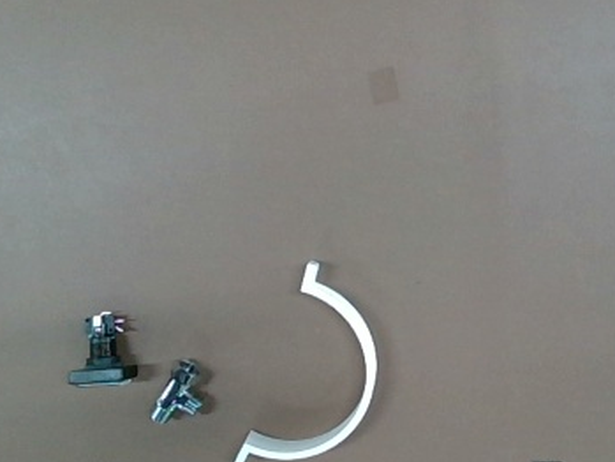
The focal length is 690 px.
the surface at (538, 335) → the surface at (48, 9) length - 52.5 cm.
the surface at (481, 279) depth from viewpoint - 59.0 cm.
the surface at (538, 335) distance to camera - 58.6 cm.
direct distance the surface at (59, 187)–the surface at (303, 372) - 28.0 cm.
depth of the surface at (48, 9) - 63.3 cm.
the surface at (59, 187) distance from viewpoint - 64.6 cm.
